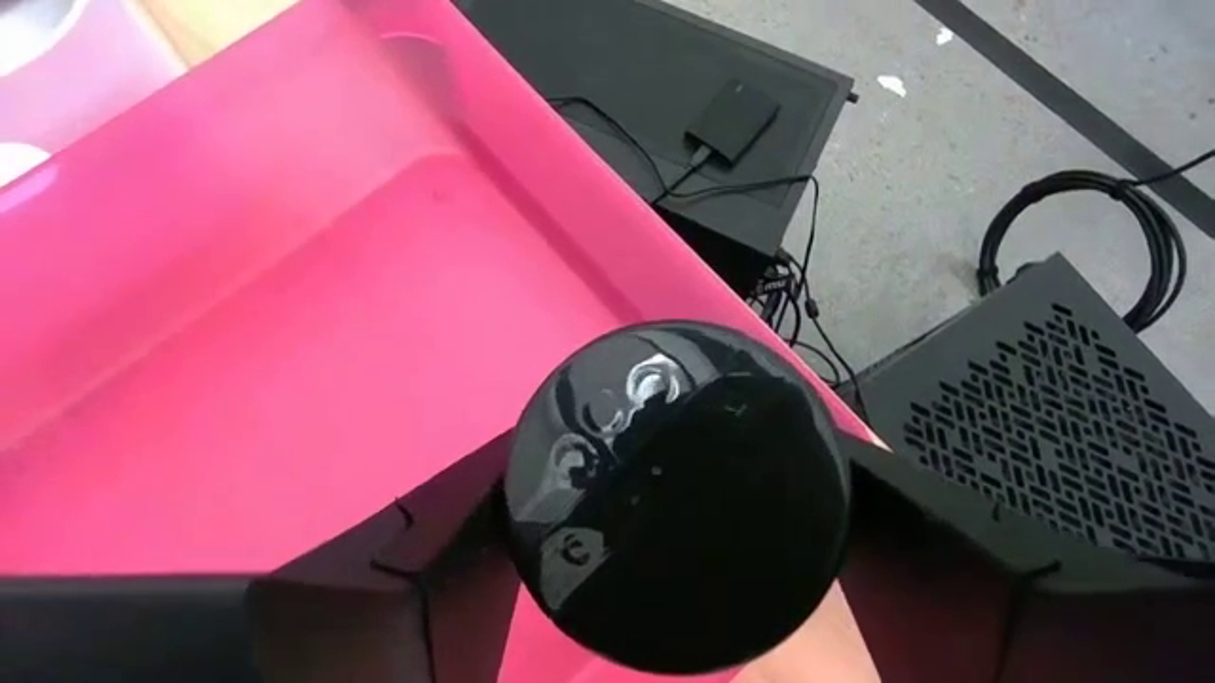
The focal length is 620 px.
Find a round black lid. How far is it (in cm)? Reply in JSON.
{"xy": [676, 475], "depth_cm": 7.5}
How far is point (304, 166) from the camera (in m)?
0.201
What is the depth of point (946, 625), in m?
0.070
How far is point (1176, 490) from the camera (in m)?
0.479
